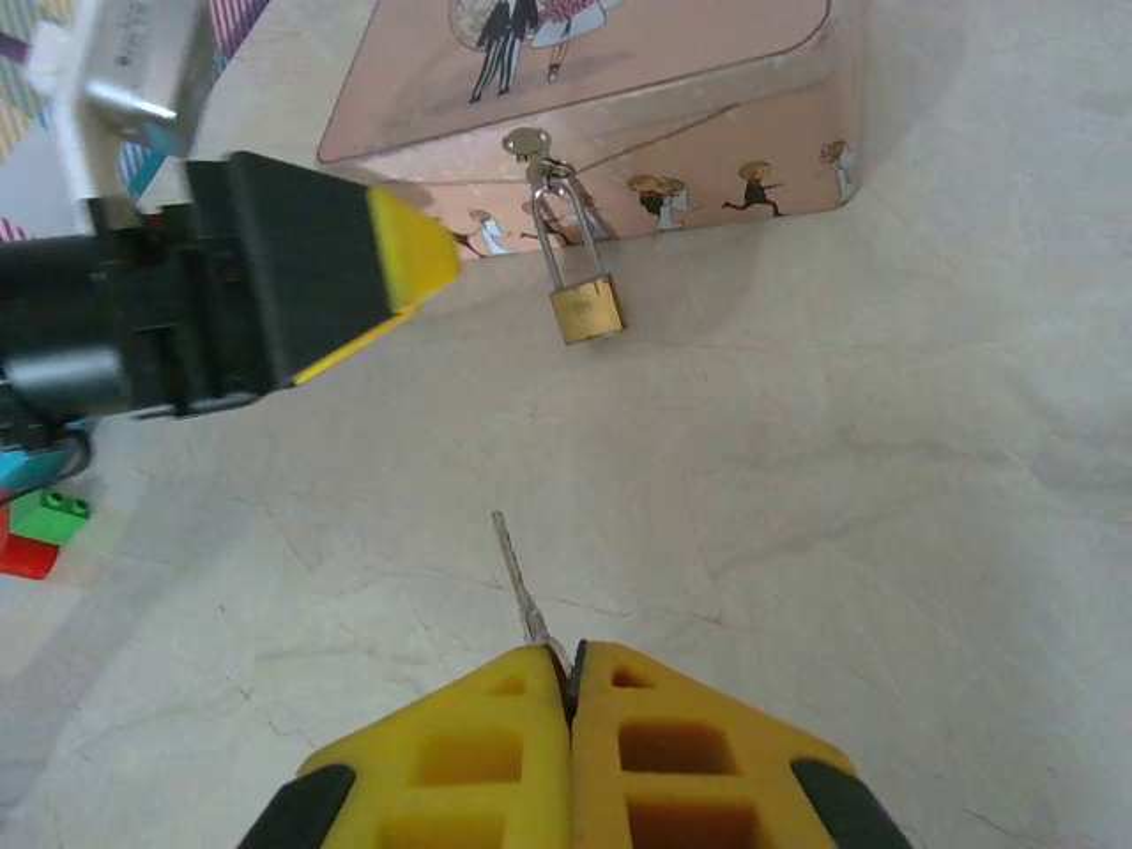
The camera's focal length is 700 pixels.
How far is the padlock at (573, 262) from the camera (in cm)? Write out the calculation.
True span ≈ 7.4 cm
Endpoints: (549, 177), (596, 339)
Apparent span = sqrt((596 - 549)^2 + (339 - 177)^2) = 169 px
Depth = focal length * true span / apparent span = 700 * 7.4 / 169 = 30.7 cm
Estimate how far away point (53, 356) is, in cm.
19.2
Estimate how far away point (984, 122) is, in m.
0.282
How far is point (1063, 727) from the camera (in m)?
0.198
